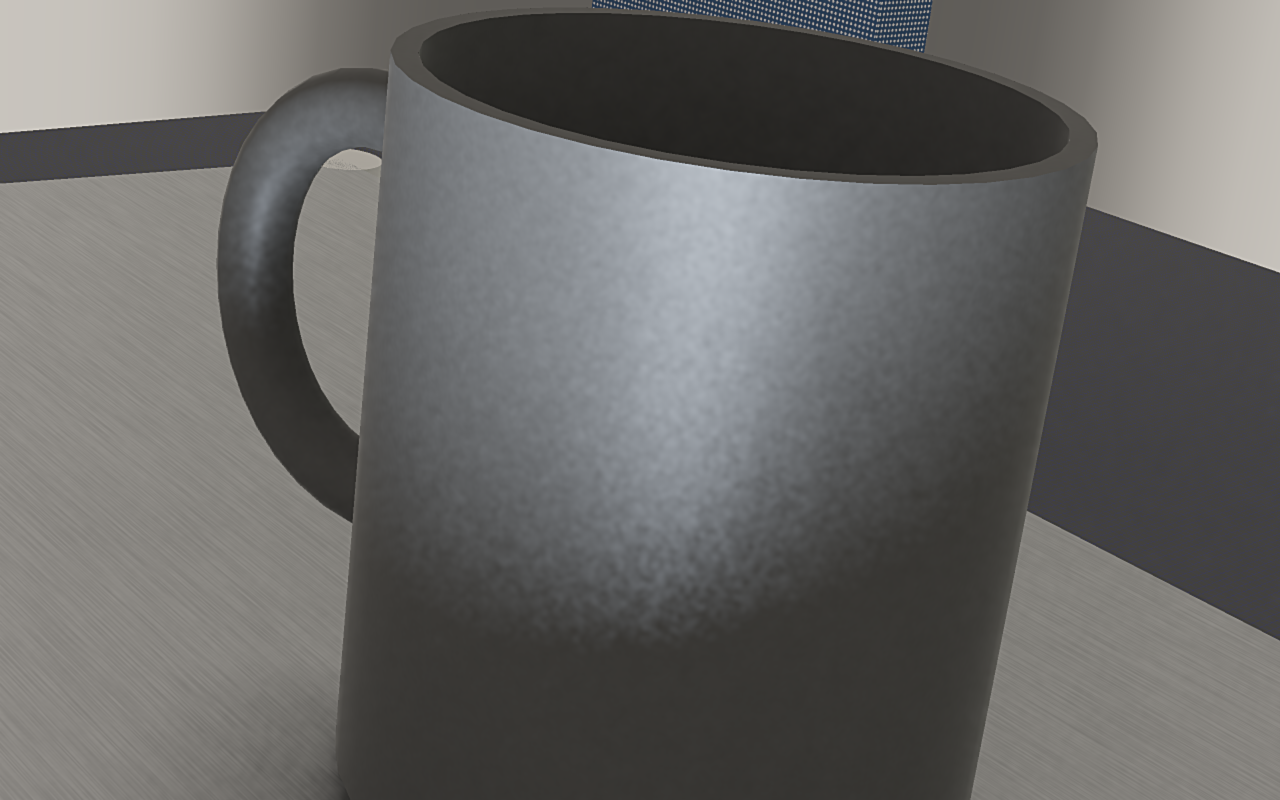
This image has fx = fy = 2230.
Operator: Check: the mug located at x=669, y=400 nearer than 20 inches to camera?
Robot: yes
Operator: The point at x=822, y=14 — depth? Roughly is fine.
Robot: From the viewpoint of this photo, the point at x=822, y=14 is 145 inches away.
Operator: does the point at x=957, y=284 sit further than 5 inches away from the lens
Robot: yes
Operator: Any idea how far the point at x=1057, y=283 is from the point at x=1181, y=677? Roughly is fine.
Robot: The straight-line distance between the point at x=1057, y=283 and the point at x=1181, y=677 is 4 inches.
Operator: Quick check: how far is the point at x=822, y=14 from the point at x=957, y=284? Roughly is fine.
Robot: Measured point to point, the point at x=822, y=14 and the point at x=957, y=284 are 139 inches apart.
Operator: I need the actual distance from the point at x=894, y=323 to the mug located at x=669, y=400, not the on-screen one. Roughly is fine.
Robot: In the real scene, the point at x=894, y=323 and the mug located at x=669, y=400 are separated by 1 inch, point to point.
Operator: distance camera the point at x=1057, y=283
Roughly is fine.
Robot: In camera coordinates, the point at x=1057, y=283 has a depth of 9 inches.
